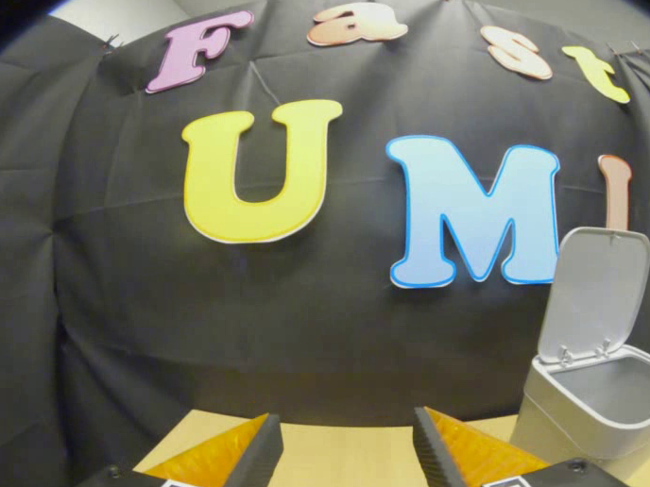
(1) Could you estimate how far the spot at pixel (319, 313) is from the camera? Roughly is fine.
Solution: About 556mm
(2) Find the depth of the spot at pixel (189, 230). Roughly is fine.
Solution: About 583mm
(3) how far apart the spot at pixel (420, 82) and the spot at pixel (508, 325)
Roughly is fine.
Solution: About 598mm
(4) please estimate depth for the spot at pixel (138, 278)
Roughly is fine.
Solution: About 595mm
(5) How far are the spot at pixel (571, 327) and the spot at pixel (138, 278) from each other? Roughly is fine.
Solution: About 826mm
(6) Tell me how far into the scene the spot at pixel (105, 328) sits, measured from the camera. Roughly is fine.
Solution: About 610mm
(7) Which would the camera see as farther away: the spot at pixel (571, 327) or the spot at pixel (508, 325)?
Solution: The spot at pixel (508, 325)
